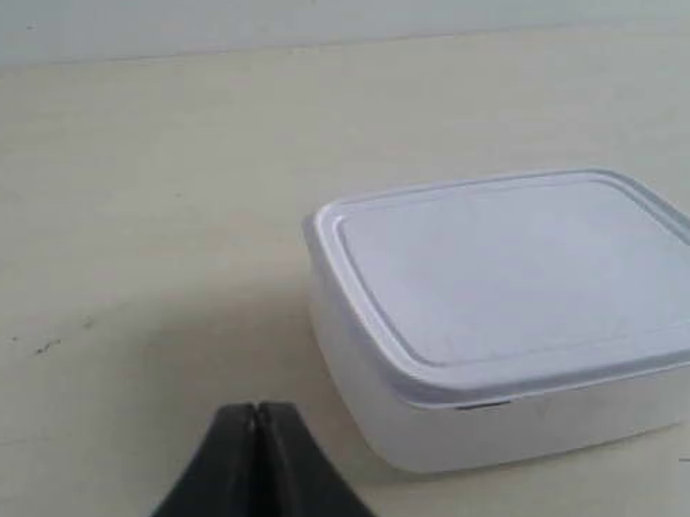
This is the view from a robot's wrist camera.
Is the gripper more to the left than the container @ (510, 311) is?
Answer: Yes.
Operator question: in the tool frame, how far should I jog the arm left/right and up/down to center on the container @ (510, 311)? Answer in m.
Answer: 0.107 to the right and 0.045 down
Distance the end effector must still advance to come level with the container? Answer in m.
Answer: 0.164
